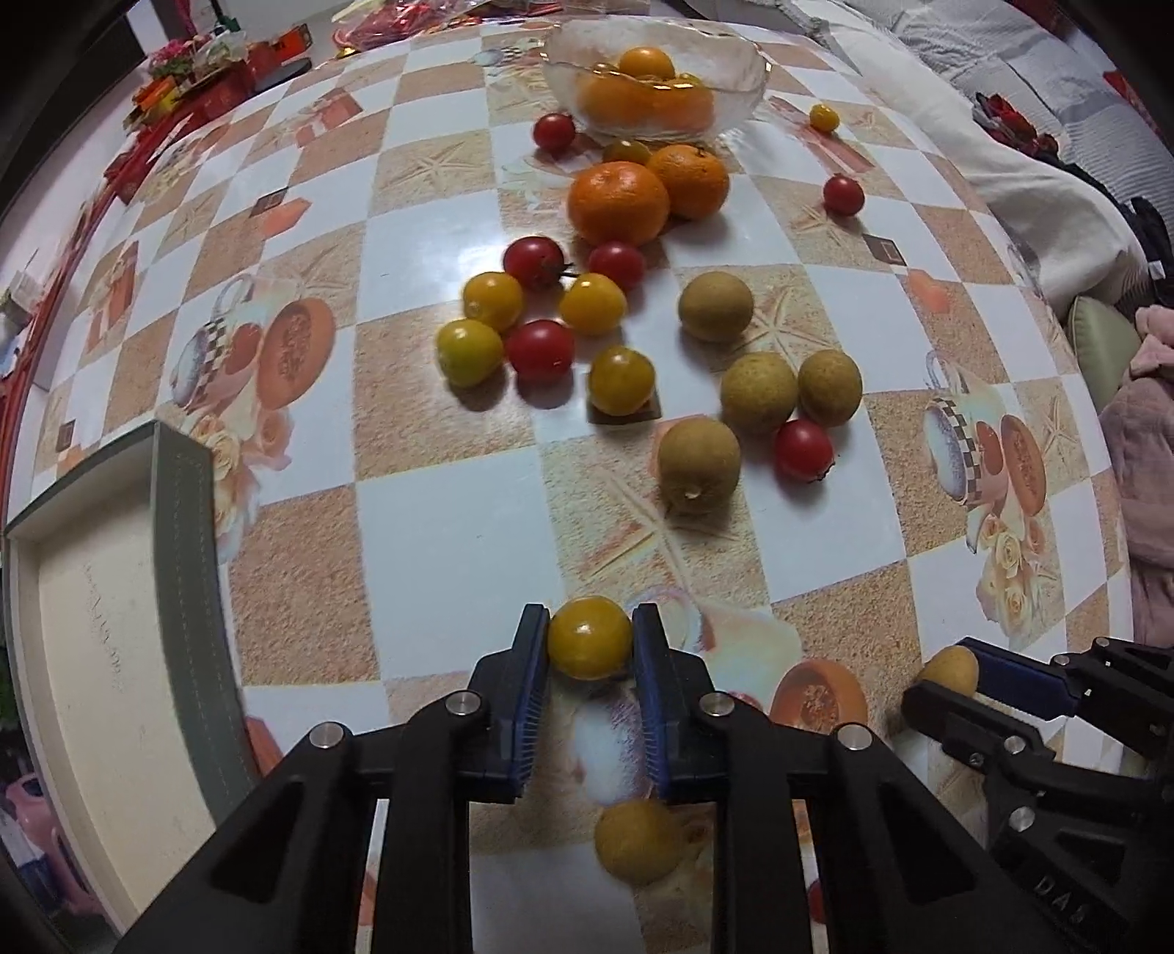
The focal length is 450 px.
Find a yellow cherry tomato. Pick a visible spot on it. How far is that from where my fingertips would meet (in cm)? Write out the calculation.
Where the fingertips would meet: pixel (590, 618), depth ~ 13.1 cm
Yellow cherry tomato: pixel (588, 637), depth ~ 11.0 cm
Ahead = object depth - fingertip depth = 11.0 - 13.1 = -2.1 cm
Right of the fingertips ~ 0.0 cm
Down from the fingertips ~ -0.1 cm
Distance = sqrt(ahead**2 + right**2 + down**2) = sqrt((-2.1)**2 + 0.0**2 + (-0.1)**2) = 2.1 cm
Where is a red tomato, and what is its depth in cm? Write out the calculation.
Position in the image: (540, 349)
Edge pixels: (505, 351), (574, 351)
Apparent size = 574 - 505 = 69 px
Real size ~ 2.2 cm
Depth = focal length * real size / apparent size = 450 * 2.2 / 69 = 14.3 cm
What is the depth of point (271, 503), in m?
0.136
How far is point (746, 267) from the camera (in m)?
0.165
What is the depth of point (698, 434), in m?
0.124
